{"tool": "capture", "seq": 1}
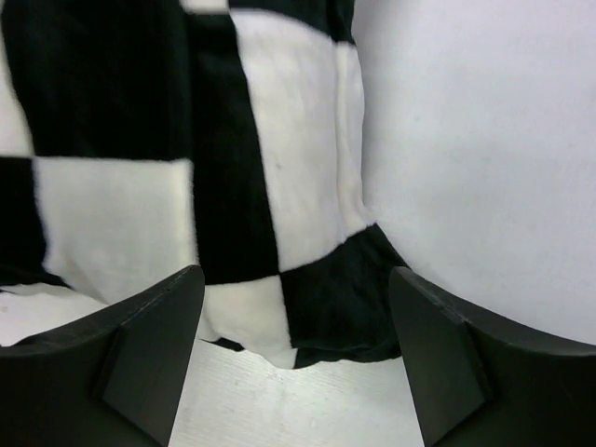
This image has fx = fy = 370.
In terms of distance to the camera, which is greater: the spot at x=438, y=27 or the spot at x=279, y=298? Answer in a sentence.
The spot at x=438, y=27 is further.
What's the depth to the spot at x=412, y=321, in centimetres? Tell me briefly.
About 11.5 cm from the camera.
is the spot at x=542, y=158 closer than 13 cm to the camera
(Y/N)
N
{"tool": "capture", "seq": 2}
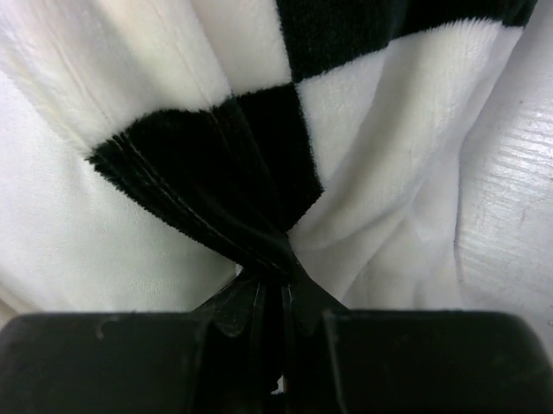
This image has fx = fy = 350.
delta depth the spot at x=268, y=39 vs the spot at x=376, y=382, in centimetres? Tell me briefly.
by 7.8 cm
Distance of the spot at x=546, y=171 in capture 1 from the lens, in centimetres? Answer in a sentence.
Its depth is about 29.7 cm.
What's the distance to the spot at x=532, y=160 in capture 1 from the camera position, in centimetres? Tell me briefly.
Depth: 29.9 cm.
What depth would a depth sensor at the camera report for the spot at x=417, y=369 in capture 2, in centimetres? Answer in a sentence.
The camera is 3.0 cm from the spot at x=417, y=369 in capture 2.
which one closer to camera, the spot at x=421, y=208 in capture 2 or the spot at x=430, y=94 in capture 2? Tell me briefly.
Going with the spot at x=430, y=94 in capture 2.
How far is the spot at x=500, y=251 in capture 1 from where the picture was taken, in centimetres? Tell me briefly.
Approximately 29.9 cm.
